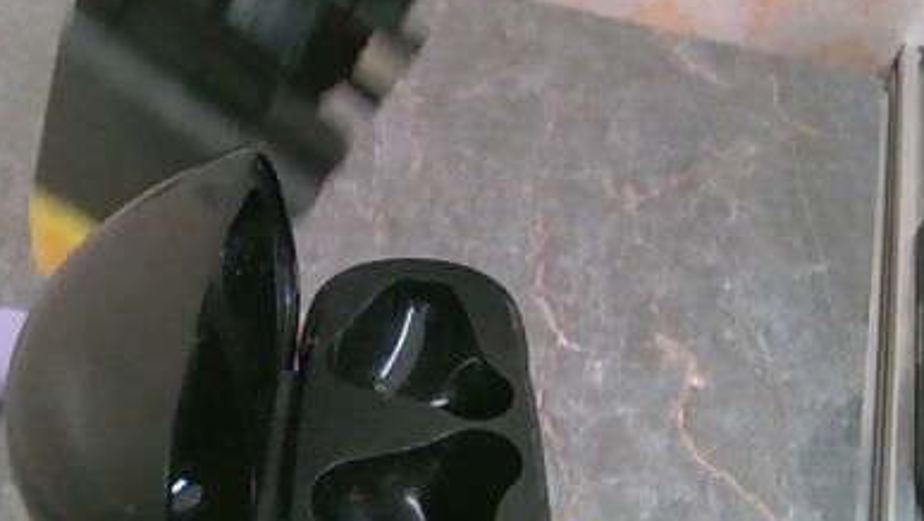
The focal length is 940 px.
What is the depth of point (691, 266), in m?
0.505
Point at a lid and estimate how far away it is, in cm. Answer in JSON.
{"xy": [154, 357], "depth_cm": 5.9}
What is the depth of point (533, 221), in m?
0.529
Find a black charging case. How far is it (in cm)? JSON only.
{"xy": [189, 438], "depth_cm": 5.9}
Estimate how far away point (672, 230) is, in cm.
52.5
